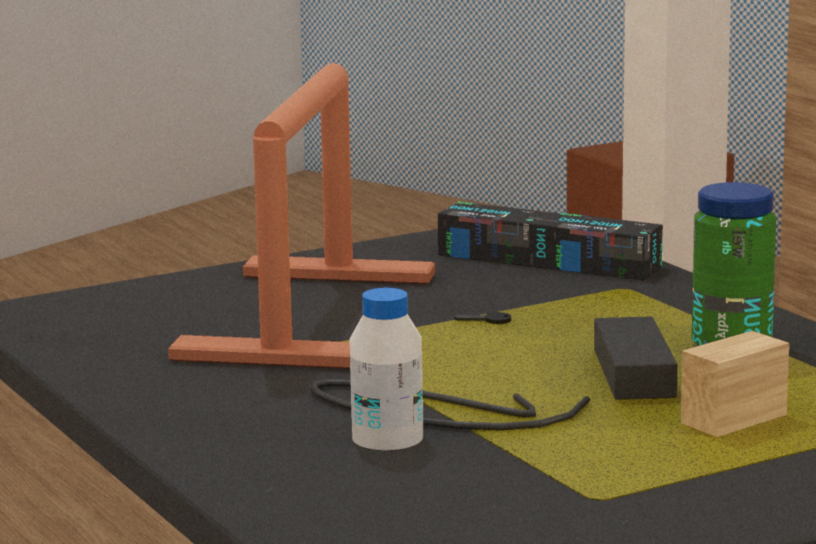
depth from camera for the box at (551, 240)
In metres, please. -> 1.84
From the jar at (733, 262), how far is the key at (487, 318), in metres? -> 0.21
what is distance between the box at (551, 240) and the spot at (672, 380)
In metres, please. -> 0.34
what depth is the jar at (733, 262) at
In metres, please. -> 1.59
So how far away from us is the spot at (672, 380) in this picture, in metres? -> 1.53
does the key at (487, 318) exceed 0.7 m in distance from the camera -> yep
